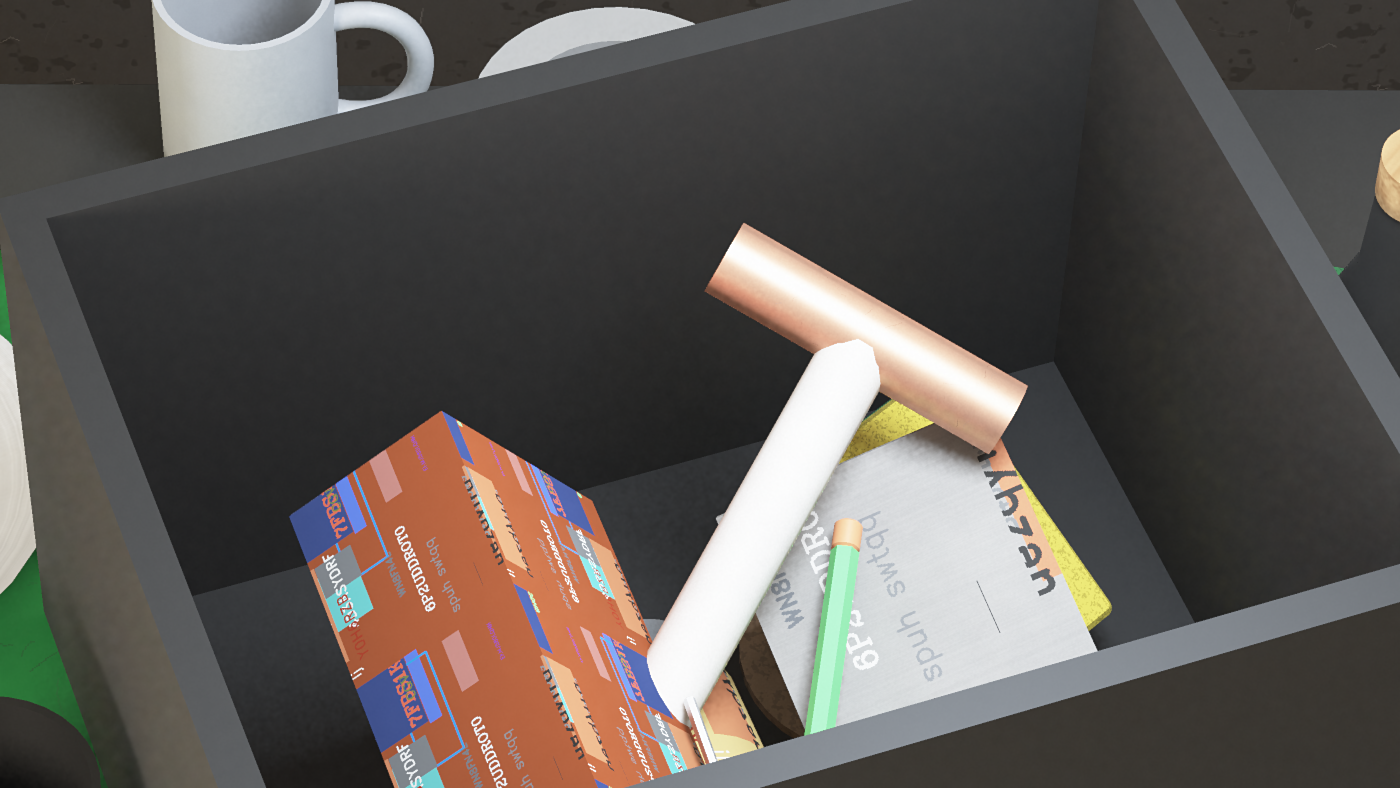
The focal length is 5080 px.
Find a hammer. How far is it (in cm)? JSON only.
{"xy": [809, 439], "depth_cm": 168.6}
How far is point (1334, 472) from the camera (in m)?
1.65
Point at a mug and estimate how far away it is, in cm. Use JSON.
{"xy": [264, 64], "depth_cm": 187.8}
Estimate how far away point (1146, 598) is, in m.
1.83
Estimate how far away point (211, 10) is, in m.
1.94
